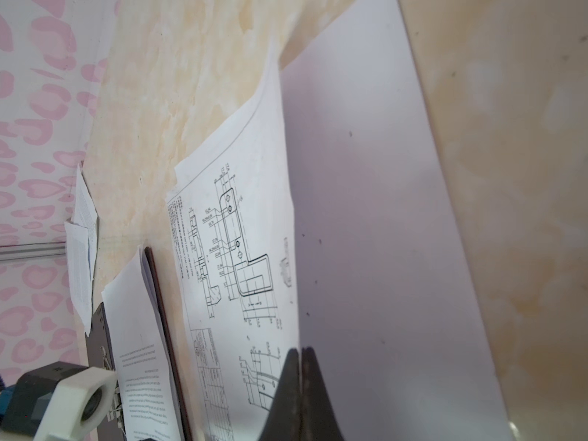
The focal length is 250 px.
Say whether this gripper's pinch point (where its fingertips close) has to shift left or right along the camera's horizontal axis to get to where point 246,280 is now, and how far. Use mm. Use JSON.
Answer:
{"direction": "left", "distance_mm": 34}

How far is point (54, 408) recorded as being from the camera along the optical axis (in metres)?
0.153

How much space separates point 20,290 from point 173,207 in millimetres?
823

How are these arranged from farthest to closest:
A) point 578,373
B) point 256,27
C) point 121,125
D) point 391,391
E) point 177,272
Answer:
point 121,125 → point 177,272 → point 256,27 → point 391,391 → point 578,373

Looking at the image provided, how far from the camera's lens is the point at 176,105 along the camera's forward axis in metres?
0.231

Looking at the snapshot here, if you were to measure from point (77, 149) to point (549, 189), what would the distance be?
0.712 metres

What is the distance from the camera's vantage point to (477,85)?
0.084 m

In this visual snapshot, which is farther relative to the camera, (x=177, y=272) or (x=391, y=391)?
(x=177, y=272)

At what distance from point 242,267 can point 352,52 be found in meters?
0.136

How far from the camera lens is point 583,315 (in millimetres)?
70

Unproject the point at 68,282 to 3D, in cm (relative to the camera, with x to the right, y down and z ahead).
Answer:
(-70.0, 18.1, 78.0)

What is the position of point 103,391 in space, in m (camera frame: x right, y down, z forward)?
(-0.137, 0.115, 0.179)

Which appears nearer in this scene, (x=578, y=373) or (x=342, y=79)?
(x=578, y=373)

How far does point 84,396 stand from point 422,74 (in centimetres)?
24.9

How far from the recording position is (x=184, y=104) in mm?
222

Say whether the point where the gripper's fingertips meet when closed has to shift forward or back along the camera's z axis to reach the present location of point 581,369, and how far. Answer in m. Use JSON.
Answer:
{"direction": "back", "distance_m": 0.024}

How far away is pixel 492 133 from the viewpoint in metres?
0.082

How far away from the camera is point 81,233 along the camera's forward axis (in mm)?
551

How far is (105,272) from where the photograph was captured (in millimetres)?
439

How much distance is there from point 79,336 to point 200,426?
0.631m

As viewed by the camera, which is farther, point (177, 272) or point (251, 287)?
point (177, 272)

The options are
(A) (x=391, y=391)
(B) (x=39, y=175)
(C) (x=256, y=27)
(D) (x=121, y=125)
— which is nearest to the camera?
(A) (x=391, y=391)

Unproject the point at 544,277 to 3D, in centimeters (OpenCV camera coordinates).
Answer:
(7.8, 1.6, 7.5)

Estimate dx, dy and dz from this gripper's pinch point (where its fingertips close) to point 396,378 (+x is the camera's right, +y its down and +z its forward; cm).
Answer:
(4.4, 1.4, 1.2)

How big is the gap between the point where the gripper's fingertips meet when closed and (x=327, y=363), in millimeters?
44

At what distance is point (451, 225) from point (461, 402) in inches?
2.44

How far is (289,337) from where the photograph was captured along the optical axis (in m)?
0.148
